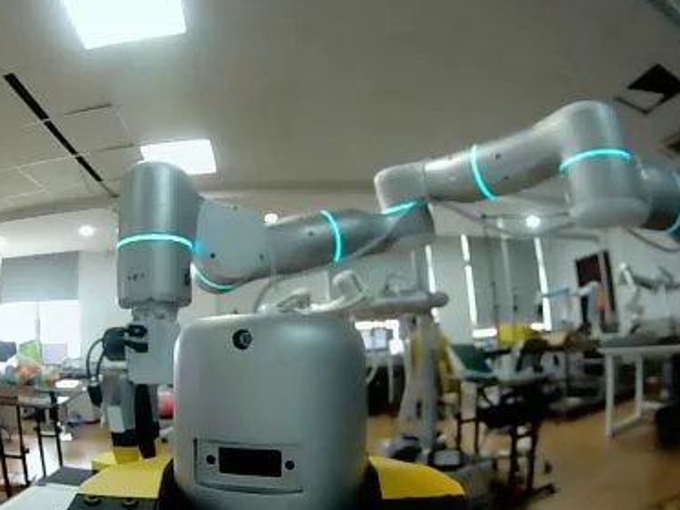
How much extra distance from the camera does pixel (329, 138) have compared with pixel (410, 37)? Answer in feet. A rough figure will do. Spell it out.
Four feet.
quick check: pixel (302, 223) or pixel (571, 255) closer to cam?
Pixel (302, 223).
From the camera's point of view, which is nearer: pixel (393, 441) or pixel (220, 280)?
Pixel (220, 280).
